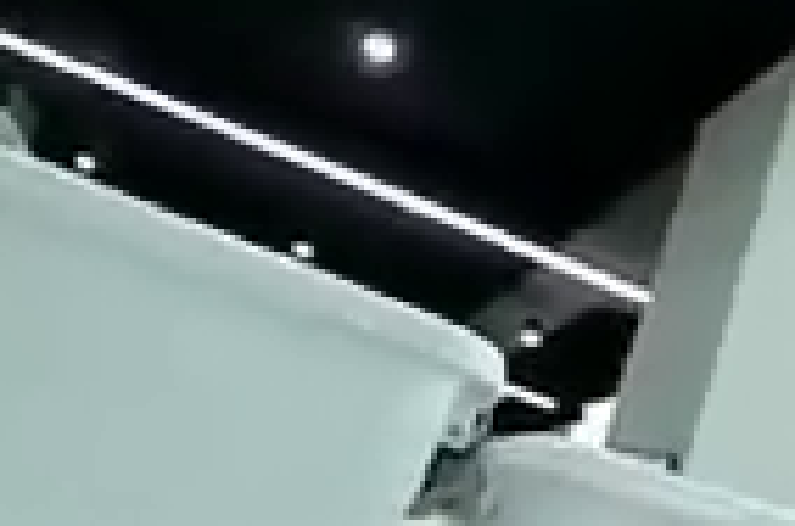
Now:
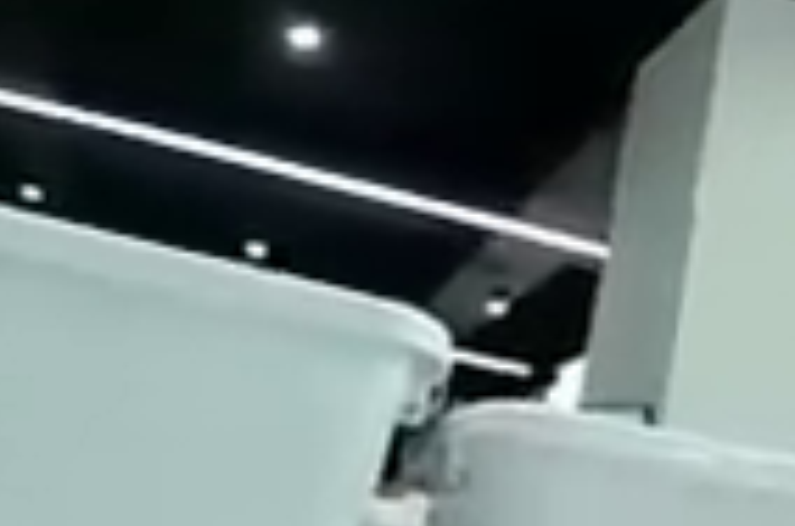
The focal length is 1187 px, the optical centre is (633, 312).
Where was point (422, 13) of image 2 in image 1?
[496, 38]
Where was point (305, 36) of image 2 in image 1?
[379, 46]
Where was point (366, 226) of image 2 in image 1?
[411, 240]
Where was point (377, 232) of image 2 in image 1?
[422, 247]
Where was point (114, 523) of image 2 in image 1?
[144, 503]
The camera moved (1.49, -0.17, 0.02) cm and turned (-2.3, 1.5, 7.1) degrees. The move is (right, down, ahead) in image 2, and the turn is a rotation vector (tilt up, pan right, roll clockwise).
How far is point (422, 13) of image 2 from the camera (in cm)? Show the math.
Same point in image 1: (496, 38)
Lens distortion: too large to triangulate
Depth ≈ 409.9 cm
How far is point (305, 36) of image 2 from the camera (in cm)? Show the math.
Same point in image 1: (379, 46)
Lens distortion: too large to triangulate
Depth ≈ 433.7 cm
